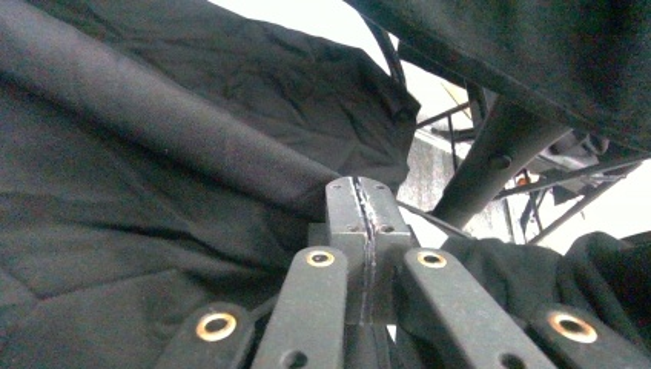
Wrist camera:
Out of point (455, 137) and point (112, 197), closest to the camera is point (112, 197).
In this photo, of point (576, 166) and point (17, 57), the one closer to the camera is point (17, 57).
The distance between the lens and point (306, 23) is ten inches.
Point (373, 234) is at a depth of three inches.
